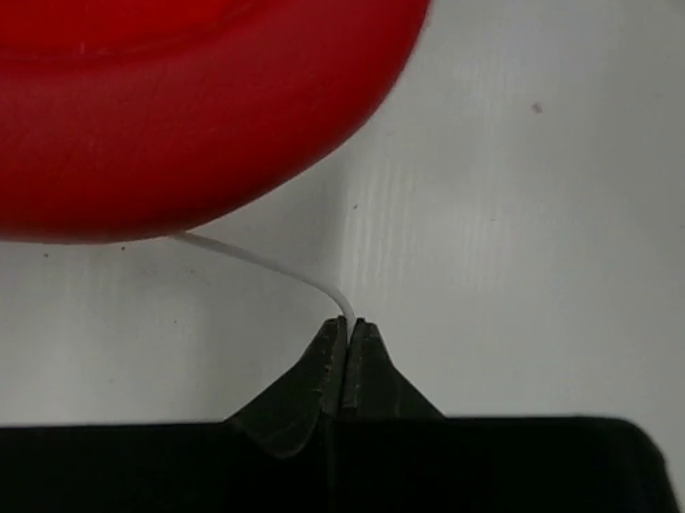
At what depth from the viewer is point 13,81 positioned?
9.8cm

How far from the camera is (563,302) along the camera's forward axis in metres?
0.232

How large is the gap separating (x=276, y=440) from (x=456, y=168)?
7.10 inches

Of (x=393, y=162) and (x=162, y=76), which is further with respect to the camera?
(x=393, y=162)

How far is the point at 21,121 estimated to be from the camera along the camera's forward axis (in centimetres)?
9.7

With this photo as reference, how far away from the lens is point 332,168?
221 mm

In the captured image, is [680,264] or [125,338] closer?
[125,338]

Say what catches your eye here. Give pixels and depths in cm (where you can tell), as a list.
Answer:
- thin white cable (262, 264)
- red ear cup (168, 77): 10.2 cm

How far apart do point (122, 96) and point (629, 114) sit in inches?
9.13

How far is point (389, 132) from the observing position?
0.227 m

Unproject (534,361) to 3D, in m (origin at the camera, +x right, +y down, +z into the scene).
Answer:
(0.083, 0.046, 0.227)

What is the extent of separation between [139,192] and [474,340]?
0.161m

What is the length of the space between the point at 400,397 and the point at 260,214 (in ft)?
0.449

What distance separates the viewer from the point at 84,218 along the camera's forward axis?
10.3 centimetres

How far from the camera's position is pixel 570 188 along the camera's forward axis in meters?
0.238

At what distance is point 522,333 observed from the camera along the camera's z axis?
0.228 m

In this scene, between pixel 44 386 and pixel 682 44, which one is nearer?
pixel 44 386

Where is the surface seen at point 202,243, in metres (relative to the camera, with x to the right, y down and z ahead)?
(-0.053, -0.005, 0.210)
